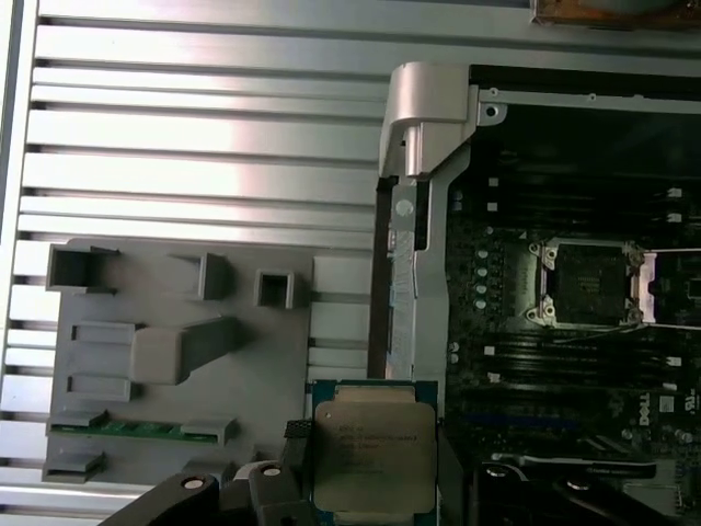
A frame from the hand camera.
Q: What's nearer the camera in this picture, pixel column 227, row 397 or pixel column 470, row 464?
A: pixel column 470, row 464
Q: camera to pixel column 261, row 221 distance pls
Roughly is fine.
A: approx. 39 centimeters
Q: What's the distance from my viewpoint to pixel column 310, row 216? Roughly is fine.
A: approx. 39 centimeters
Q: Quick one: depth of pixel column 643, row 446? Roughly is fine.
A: approx. 35 centimeters
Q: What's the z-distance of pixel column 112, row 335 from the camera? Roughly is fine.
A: approx. 37 centimeters
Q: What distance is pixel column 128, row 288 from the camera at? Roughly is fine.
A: approx. 38 centimeters
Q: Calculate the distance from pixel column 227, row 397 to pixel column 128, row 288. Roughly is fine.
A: approx. 13 centimeters
